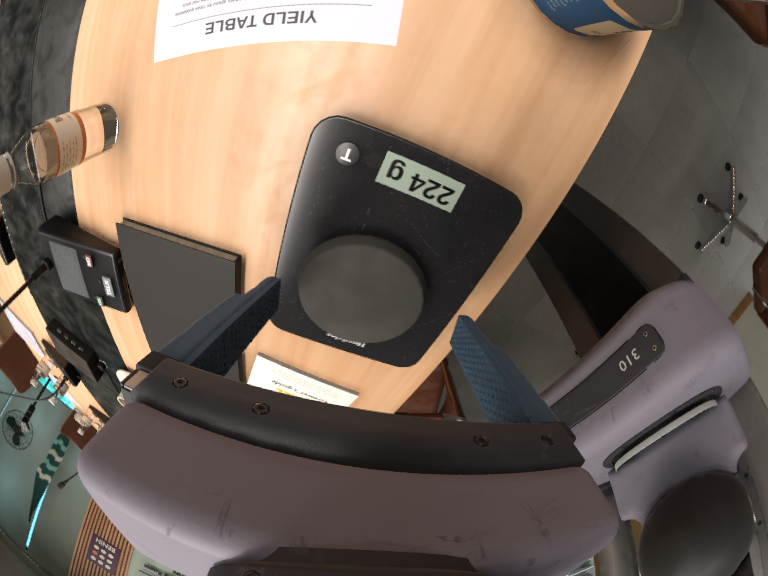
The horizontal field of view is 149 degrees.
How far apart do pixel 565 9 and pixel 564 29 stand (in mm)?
32

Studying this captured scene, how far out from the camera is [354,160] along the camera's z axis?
188mm

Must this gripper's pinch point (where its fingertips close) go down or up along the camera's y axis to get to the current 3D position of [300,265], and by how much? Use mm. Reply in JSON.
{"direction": "up", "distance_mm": 37}

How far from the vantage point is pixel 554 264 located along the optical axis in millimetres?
527

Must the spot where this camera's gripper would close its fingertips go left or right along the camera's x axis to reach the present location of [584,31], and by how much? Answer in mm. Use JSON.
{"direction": "right", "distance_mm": 147}

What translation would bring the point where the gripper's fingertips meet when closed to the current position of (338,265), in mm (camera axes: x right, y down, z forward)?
(-23, -34, 13)

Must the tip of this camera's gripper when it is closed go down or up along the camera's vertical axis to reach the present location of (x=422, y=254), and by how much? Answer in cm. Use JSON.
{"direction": "up", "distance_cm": 4.4}

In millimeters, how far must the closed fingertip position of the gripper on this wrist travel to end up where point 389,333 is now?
62

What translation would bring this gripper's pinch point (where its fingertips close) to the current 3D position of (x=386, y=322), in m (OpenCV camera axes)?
(0.013, 0.013, 0.047)

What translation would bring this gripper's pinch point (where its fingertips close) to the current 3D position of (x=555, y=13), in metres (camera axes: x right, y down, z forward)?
(0.125, -0.199, -0.098)

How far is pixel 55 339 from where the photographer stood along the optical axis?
1.240 feet

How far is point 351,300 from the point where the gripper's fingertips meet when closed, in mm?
38

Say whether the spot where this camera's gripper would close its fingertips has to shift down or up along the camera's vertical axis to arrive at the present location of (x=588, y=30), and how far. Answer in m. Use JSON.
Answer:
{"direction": "up", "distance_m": 0.188}

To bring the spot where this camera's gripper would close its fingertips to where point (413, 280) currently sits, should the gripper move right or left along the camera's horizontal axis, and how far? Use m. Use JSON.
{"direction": "right", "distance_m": 0.034}

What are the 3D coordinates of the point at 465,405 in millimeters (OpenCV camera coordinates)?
(530, 765, 1767)

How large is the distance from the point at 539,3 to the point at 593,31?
0.041 meters

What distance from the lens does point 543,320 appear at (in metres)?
1.288

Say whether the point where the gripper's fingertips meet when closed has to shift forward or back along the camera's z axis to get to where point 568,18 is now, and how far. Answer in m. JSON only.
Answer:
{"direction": "back", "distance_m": 0.102}

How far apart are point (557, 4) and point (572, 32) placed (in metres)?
0.035

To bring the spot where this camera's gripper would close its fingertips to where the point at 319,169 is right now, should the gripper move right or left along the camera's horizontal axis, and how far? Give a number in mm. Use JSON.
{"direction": "left", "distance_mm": 35}
